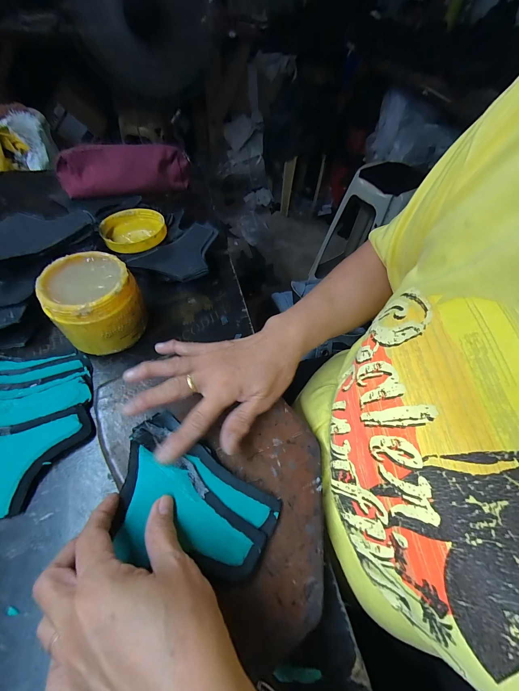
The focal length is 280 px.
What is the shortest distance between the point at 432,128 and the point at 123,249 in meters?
1.599

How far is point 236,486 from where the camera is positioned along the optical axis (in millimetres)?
238

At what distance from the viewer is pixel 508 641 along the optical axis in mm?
122

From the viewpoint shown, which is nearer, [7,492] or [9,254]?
[7,492]

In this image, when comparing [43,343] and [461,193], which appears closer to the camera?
[461,193]

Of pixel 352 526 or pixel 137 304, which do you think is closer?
pixel 352 526

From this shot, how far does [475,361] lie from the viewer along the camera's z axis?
155 mm

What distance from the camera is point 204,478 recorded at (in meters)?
0.237

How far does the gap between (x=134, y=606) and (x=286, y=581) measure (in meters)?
0.122

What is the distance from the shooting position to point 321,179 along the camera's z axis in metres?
1.651

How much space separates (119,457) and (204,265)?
261 mm

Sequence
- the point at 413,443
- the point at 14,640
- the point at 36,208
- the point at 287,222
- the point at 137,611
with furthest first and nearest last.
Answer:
the point at 287,222 > the point at 36,208 > the point at 14,640 > the point at 413,443 > the point at 137,611

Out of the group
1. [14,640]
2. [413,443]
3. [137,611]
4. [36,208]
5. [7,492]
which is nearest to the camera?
[137,611]

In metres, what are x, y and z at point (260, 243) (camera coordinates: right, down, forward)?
(0.004, -0.599, 1.627)

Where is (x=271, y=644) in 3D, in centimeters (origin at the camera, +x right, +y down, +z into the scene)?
(0.8, 20.9, 19.3)

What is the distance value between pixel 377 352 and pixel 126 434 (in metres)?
0.242

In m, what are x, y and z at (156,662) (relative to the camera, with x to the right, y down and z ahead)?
(-0.047, 0.145, 0.127)

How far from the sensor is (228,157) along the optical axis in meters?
1.785

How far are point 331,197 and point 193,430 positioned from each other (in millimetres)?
1919

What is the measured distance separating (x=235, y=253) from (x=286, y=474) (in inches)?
58.74

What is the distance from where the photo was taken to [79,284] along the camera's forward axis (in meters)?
0.298

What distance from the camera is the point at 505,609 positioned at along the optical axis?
125mm

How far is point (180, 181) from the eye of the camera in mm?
564
